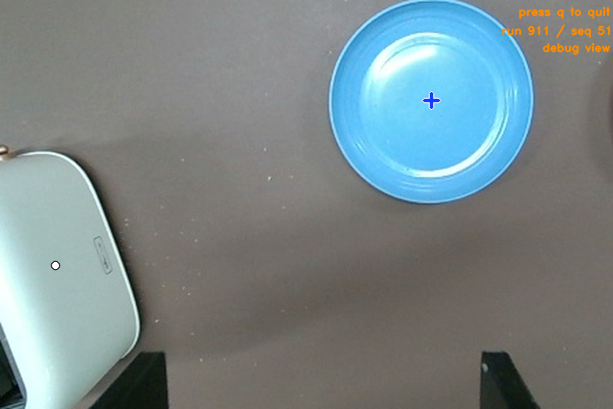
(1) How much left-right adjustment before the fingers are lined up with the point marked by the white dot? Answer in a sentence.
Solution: The arm's lateral step to align the jaws with the point marked by the white dot is 24.4 cm to the left.
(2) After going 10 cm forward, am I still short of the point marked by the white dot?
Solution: yes
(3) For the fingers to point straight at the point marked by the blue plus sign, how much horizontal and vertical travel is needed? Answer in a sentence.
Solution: Getting the TCP in line with the point marked by the blue plus sign takes 8.1 cm to the right and 8.9 cm up.
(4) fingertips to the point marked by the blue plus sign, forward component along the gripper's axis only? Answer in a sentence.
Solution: The remaining forward travel before the fingers are even with the point marked by the blue plus sign is 37.6 cm.
